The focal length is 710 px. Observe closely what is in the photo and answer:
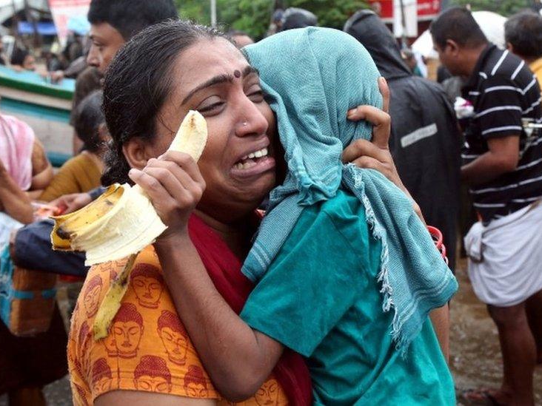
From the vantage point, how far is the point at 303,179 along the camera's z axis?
4.42 feet

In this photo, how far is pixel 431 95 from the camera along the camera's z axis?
351cm

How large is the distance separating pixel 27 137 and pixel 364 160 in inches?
96.8

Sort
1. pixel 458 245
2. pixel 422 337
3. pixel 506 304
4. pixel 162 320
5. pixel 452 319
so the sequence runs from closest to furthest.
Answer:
pixel 162 320
pixel 422 337
pixel 506 304
pixel 452 319
pixel 458 245

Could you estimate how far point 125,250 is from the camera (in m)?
1.09

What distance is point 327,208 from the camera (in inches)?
52.4

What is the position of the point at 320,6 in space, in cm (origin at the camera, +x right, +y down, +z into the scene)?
(103, -415, 1504)

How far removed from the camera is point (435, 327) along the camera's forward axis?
1686mm

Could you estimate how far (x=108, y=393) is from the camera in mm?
1192

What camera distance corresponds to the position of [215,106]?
1.38 m

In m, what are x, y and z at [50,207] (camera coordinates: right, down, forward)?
(-0.97, 0.02, 3.09)

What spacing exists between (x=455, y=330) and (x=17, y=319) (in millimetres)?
3549

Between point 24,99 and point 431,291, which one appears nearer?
point 431,291

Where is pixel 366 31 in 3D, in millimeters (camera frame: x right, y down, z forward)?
(457, -827, 3450)

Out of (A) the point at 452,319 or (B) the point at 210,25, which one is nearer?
(B) the point at 210,25

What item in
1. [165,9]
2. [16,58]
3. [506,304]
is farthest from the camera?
[16,58]

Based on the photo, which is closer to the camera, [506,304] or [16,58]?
[506,304]

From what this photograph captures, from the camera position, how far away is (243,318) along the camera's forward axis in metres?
1.30

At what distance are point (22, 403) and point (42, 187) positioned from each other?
3.65ft

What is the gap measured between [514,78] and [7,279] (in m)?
2.69

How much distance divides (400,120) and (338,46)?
1.84 m

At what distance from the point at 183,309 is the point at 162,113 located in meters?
0.40

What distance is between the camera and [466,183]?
3.98 m
